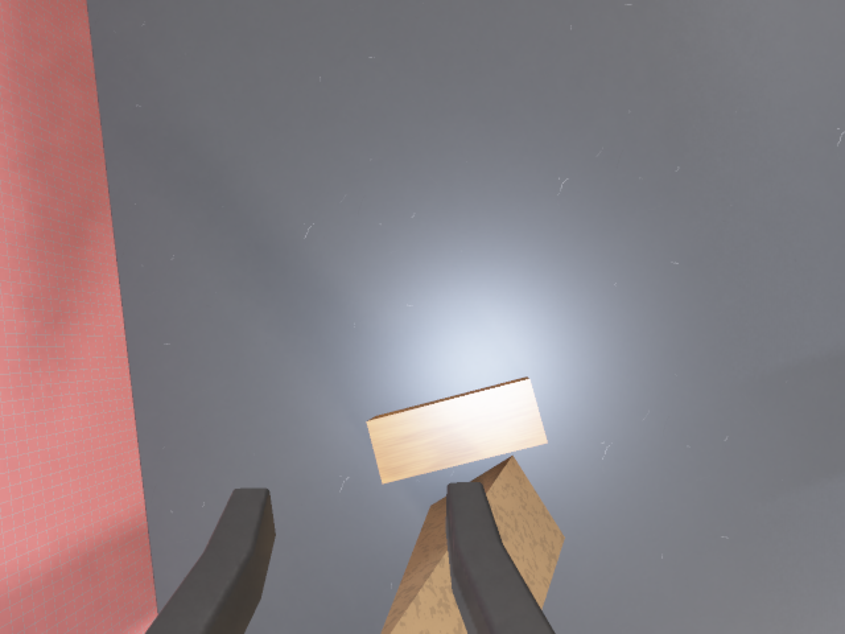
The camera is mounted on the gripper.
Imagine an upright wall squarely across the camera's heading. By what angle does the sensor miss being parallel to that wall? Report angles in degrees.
about 83 deg
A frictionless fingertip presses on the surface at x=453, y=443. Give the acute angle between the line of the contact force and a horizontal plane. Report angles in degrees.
about 90 deg
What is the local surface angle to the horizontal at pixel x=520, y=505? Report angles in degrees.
about 72 deg
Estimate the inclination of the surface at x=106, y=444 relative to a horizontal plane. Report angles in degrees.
about 90 deg
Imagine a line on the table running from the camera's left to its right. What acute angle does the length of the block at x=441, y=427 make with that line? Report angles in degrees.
about 15 deg
